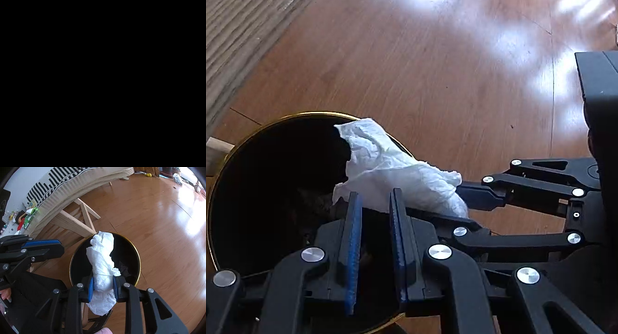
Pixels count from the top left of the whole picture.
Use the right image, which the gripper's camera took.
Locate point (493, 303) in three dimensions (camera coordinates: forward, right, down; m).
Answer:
(0.071, 0.023, 0.038)

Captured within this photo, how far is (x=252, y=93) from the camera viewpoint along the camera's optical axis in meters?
0.543

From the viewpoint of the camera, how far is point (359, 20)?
27.75 inches

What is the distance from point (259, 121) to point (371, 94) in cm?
26.5

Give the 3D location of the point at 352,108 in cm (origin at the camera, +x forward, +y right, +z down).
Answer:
(62.7, -13.4, -13.2)

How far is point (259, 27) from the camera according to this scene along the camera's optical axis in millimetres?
110

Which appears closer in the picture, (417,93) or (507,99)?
(417,93)

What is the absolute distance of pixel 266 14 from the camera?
0.113m

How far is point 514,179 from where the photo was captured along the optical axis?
0.178 metres

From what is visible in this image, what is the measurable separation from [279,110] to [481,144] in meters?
0.502

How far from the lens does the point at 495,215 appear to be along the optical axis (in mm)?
698

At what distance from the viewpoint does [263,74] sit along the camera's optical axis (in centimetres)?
56.3

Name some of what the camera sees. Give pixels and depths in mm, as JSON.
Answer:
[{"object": "tissue", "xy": [394, 166], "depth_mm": 152}]

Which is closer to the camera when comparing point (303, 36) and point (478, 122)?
point (303, 36)

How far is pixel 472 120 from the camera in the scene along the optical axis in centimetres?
74.8

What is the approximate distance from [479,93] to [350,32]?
1.308ft

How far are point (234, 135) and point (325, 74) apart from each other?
256 mm

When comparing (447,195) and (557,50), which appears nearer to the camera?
(447,195)
